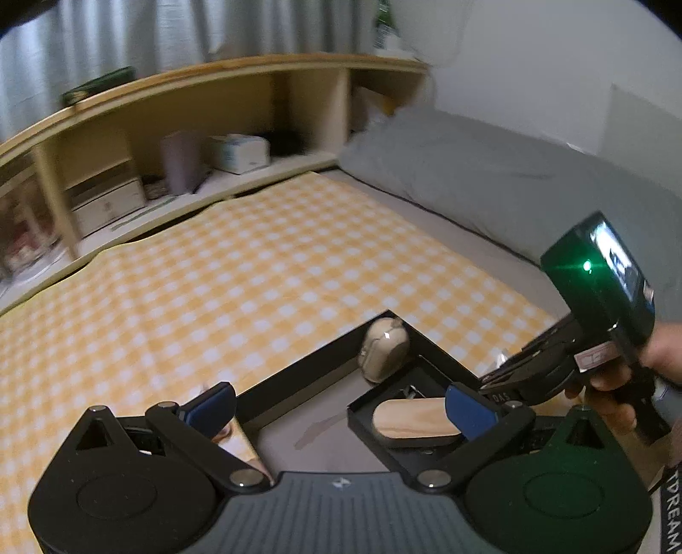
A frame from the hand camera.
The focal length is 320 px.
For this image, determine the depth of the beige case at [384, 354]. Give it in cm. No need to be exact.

About 31 cm

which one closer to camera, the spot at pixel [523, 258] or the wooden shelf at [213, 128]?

The spot at pixel [523, 258]

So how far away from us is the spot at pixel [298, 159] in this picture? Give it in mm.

About 780 mm

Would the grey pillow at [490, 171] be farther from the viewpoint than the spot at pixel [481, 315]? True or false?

True

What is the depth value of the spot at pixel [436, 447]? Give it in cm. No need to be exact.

About 27 cm

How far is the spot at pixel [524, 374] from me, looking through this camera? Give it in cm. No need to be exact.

About 17 cm

